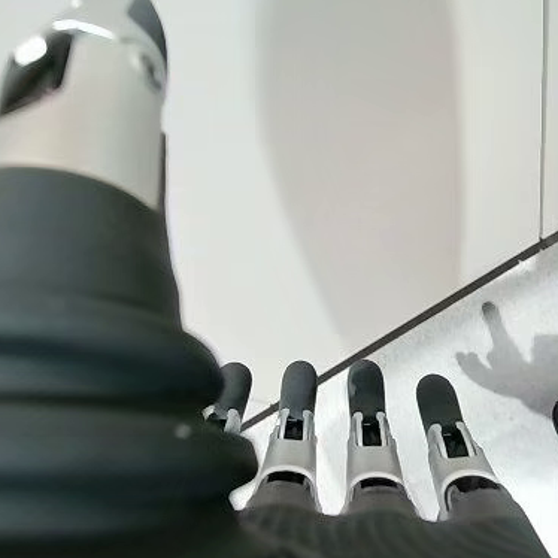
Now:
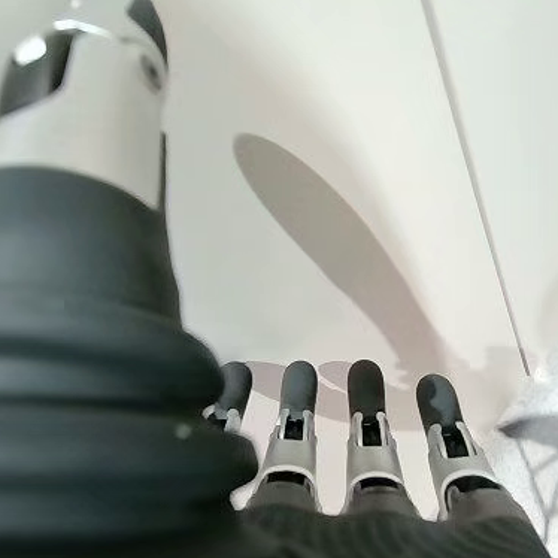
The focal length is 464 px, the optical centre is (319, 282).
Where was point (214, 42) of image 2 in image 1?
out of view
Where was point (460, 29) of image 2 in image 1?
out of view
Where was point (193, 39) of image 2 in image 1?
out of view
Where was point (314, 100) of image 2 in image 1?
out of view
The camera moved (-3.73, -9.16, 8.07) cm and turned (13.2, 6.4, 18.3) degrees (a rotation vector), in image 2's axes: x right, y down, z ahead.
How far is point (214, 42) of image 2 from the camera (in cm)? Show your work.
Same point in image 1: out of view, so can't triangulate
Depth by eye ≈ 12.6 cm
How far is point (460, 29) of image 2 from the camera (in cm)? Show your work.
Same point in image 1: out of view, so can't triangulate
Depth by eye ≈ 19.0 cm
